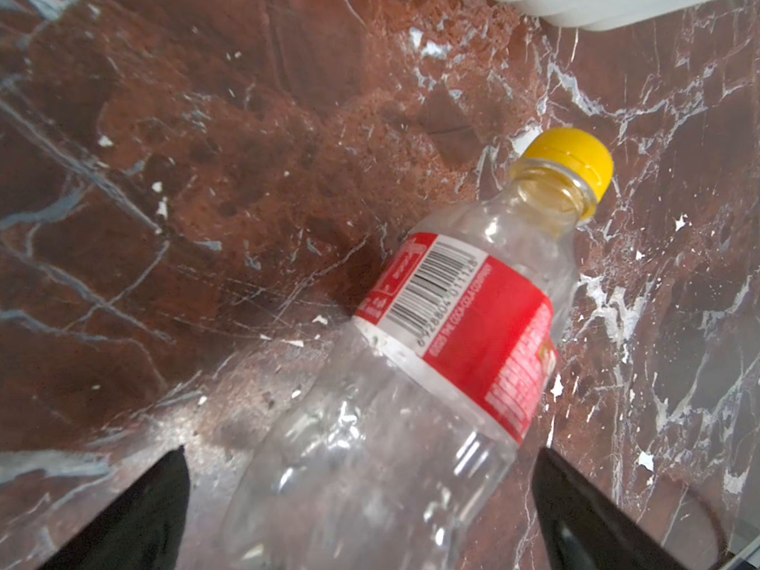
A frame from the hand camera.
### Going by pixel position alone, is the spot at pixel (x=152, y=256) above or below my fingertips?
above

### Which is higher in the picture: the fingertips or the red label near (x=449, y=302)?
the red label near (x=449, y=302)

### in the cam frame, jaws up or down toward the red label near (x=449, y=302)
up

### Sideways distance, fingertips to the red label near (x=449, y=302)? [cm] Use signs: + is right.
+2.5

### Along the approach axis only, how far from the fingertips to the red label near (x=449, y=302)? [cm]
2.6

